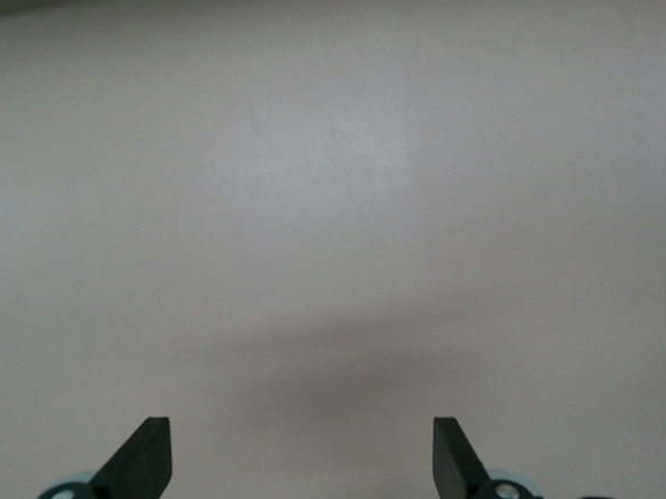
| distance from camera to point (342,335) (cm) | 59.6 |
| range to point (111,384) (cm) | 60.2 |
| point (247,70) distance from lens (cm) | 57.4 |
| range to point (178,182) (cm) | 58.4 |
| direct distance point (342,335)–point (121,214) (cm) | 33.4 |
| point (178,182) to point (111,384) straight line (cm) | 29.2 |
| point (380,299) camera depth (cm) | 59.2 |
